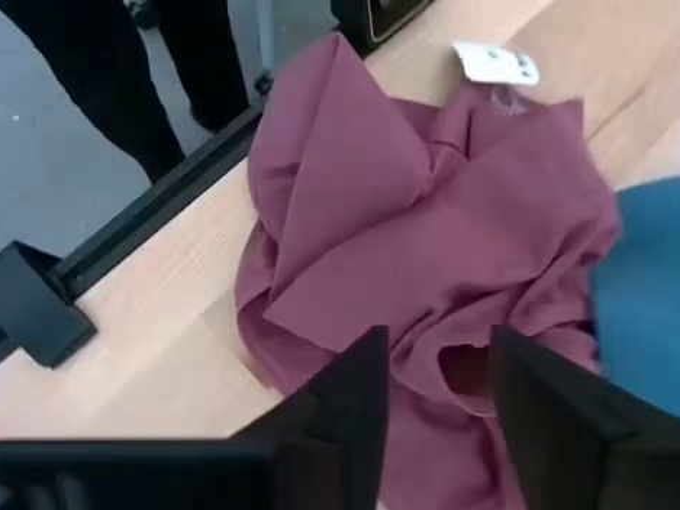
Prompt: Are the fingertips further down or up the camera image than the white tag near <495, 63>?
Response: Down

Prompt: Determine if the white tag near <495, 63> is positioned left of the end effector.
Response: No

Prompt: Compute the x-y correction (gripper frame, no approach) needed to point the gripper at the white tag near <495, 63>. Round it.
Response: Right: 0.04 metres, up: 0.07 metres

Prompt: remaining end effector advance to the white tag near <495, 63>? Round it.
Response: 0.14 metres

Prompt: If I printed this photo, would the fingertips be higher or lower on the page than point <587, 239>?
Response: Lower

